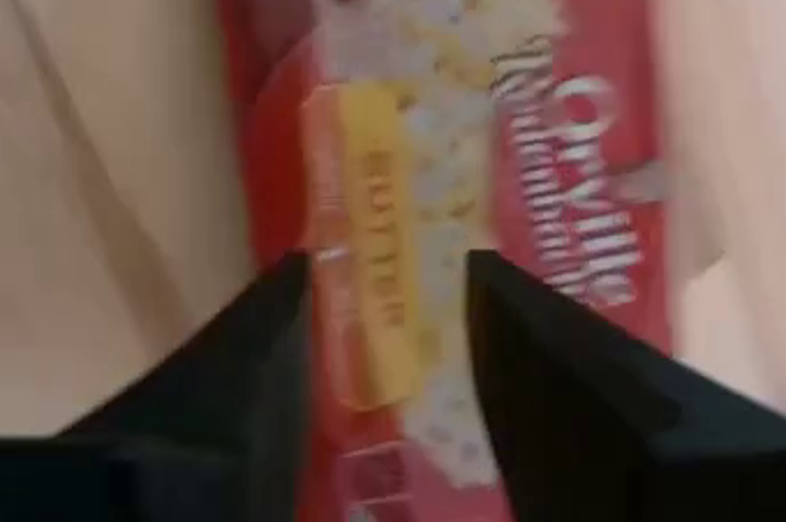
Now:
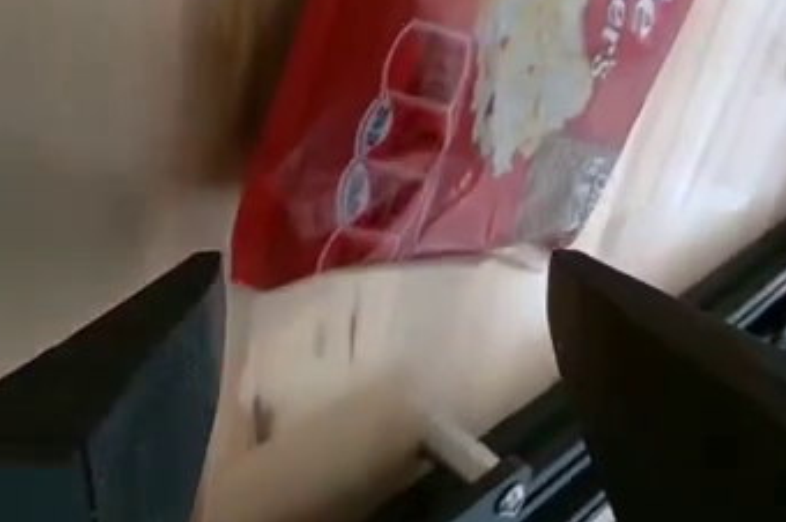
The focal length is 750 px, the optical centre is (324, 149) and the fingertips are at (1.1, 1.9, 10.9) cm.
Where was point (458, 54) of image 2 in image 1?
[394, 456]
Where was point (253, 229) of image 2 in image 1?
out of view
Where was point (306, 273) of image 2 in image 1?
out of view
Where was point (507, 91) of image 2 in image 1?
[482, 437]
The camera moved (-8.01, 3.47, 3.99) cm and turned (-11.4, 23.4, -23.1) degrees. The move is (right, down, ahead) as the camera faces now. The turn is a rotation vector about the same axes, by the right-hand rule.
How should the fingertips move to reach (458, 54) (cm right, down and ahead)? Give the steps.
Match in image 1: (394, 456)
Lens distortion: small
Corrected for the turn = (394, 456) rotated by (11.4, -23.4, 23.1) degrees = (-10, 251)
Disparity in x = -10 − 458 = -468 px
Pixels from centre = -10 − 324 = -334 px
Depth = (focal length × move right − pixels from centre × move ahead) / disparity = (750 × (-8.01) − (-334) × 3.99) / (-468) = (-6007.5 − (-1332.66)) / (-468) = -4674.84 / (-468) = 10.0 cm
Right of the camera = (x − centre x) × depth / focal length = (458 − 324) × 10.0 / 750 = 1.8 cm
Down from the camera = (y − centre y) × depth / focal length = (54 − 149) × 10.0 / 750 = -1.3 cm
Offset = (right, down, depth) − fingertips = (1.8, -1.3, 10.0) − (1.1, 1.9, 10.9) = (0.7, -3.2, -0.9) cm
Between the fingers? no
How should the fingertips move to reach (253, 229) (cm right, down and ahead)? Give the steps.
Match in image 1: out of view, so can't triangulate
Estimated depth ≈ 10.9 cm
Right of the camera = (x − centre x) × depth / focal length = (253 − 324) × 10.9 / 750 = -1.0 cm
Down from the camera = (y − centre y) × depth / focal length = (229 − 149) × 10.9 / 750 = 1.2 cm
Offset = (right, down, depth) − fingertips = (-1.0, 1.2, 10.9) − (1.1, 1.9, 10.9) = (-2.1, -0.7, 0.0) cm
Between the fingers? maybe
